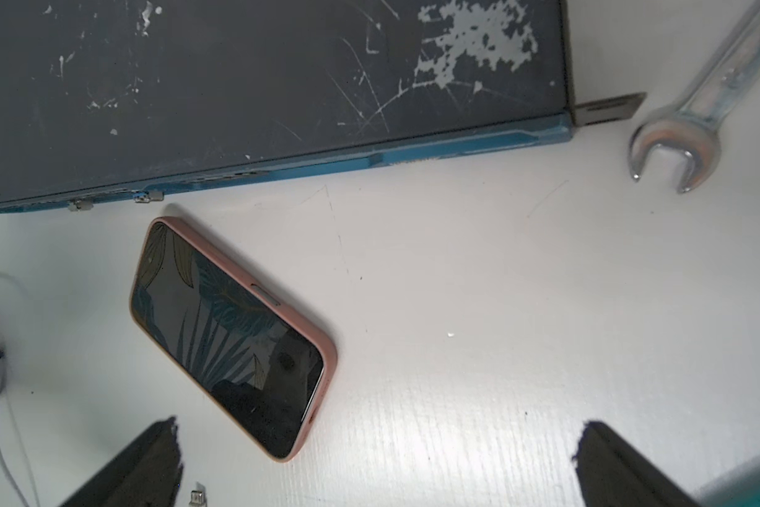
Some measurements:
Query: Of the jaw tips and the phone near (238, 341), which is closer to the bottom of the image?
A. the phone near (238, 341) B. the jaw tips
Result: B
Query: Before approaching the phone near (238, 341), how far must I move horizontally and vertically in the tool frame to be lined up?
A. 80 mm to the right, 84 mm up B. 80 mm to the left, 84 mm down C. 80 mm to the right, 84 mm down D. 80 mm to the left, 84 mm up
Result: B
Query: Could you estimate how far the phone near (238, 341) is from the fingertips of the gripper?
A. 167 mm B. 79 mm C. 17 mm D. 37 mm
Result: A
